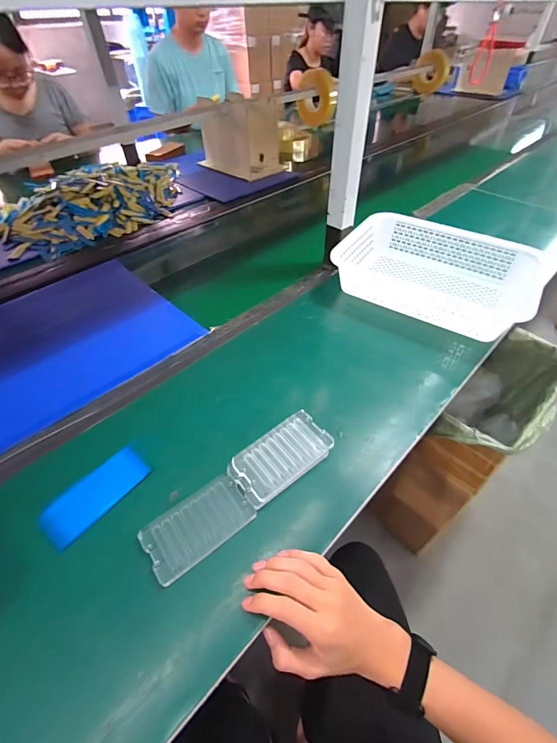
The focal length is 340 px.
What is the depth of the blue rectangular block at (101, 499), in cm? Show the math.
Edges: (47, 537), (140, 456)
Actual size ≈ 15.2 cm
Size in pixels = √((140 - 47)² + (537 - 456)²) = 123 px
Depth = focal length × actual size / size in pixels = 340 × 15.2 / 123 = 42.0 cm
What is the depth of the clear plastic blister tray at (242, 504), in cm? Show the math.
Edges: (152, 566), (324, 430)
Actual size ≈ 27.0 cm
Size in pixels = √((324 - 152)² + (566 - 430)²) = 219 px
Depth = focal length × actual size / size in pixels = 340 × 27.0 / 219 = 41.9 cm
